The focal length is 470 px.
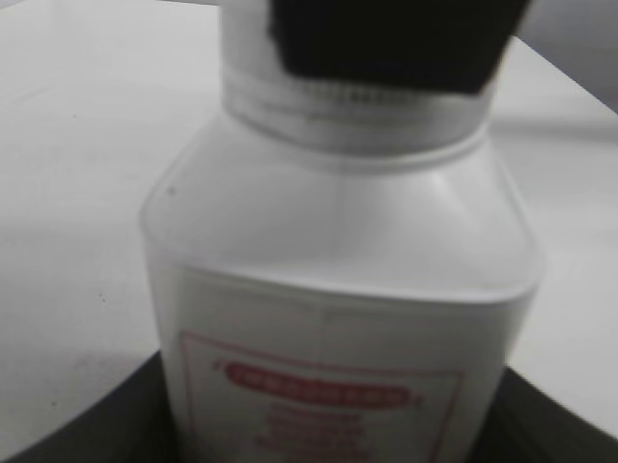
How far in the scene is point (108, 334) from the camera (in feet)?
0.510

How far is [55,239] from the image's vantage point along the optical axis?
194mm

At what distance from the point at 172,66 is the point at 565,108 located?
0.320 meters

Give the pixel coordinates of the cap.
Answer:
(246, 40)

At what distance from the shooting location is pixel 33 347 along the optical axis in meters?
0.148

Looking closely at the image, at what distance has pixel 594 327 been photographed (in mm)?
179

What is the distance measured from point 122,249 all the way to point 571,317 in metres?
0.178

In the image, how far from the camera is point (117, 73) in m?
0.370

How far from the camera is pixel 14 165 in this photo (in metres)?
0.240

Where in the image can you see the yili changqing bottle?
(338, 290)

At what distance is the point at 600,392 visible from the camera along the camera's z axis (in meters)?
0.152

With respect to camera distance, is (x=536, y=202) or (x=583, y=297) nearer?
(x=583, y=297)

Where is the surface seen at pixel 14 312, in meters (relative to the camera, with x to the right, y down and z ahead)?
(-0.098, 0.032, 0.159)

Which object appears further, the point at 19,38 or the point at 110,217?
the point at 19,38

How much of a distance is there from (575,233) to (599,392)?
99 mm

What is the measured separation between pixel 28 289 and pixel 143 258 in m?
0.040

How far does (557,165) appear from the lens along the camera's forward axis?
0.293m

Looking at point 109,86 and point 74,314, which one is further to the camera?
point 109,86

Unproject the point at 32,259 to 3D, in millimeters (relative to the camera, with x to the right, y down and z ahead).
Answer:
(-105, 17, 182)
